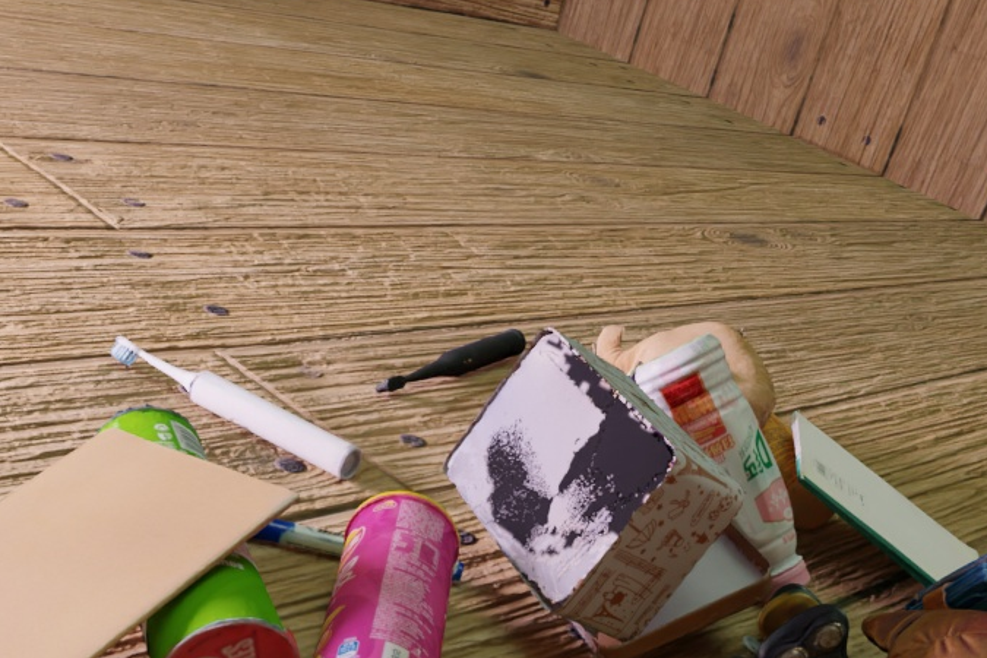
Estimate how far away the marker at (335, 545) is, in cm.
86.7
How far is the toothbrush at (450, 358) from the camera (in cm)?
118.9
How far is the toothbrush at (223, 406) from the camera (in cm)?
98.7
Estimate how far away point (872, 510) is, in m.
1.083
